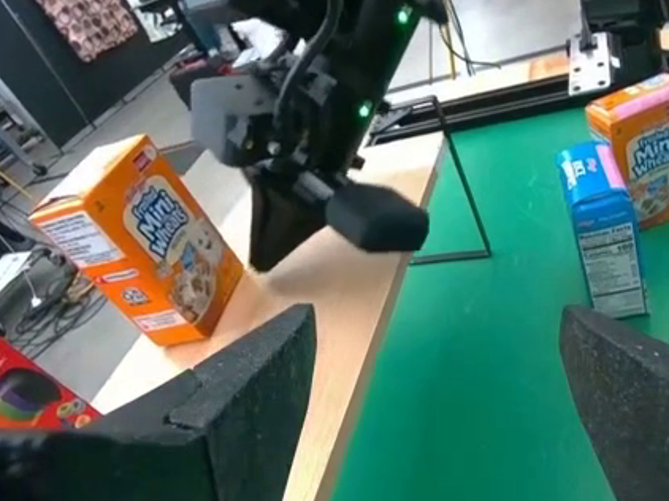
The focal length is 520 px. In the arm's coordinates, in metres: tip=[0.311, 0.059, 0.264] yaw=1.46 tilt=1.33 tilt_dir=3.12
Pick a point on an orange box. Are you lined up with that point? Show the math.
Orange box: pixel (122, 217)
Where the gripper would land if it went straight down: below the picture
Error right in the picture ≈ -0.184 m
Error up in the picture ≈ 0.170 m
Picture right, in the arm's axes = (cos(yaw), sin(yaw)) = (cos(1.46), sin(1.46)) = (0.111, 0.994)
Picture up, in the arm's axes = (-sin(yaw), cos(yaw)) = (-0.994, 0.111)
Move = error right × picture right + error up × picture up = -0.184 × (0.111, 0.994) + 0.170 × (-0.994, 0.111) = (-0.189, -0.164) m
New position = tip + move = (0.311, 0.059) + (-0.189, -0.164) = (0.122, -0.105) m
Distance to move = √((-0.189)² + (-0.164)²) = 0.250 m
Lined up (within 0.02 m)? 0.250 ≥ 0.02, so no
